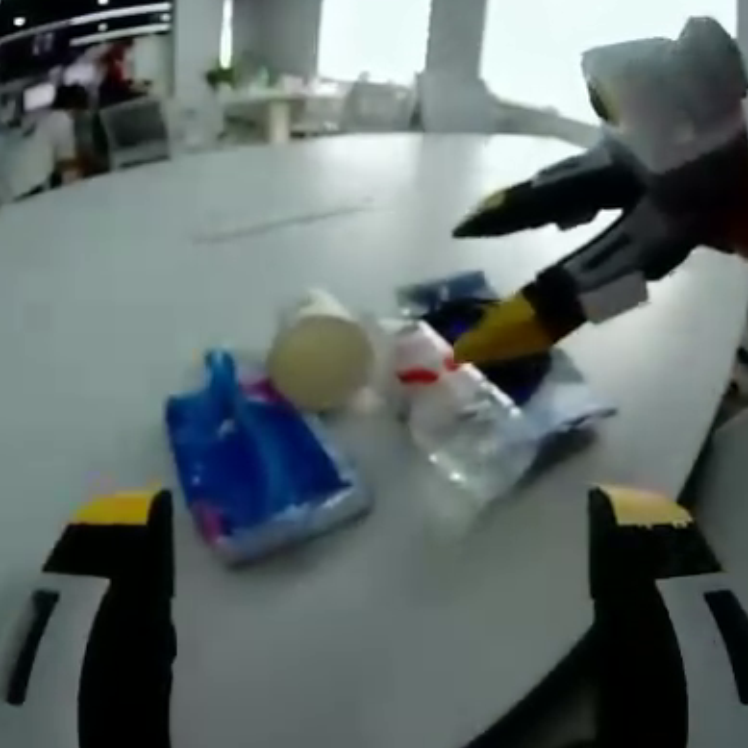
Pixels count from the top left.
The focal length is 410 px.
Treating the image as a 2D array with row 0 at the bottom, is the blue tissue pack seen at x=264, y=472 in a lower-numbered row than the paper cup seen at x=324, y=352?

yes

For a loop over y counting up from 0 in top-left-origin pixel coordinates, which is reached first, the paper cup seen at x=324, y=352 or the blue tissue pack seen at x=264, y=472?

the paper cup

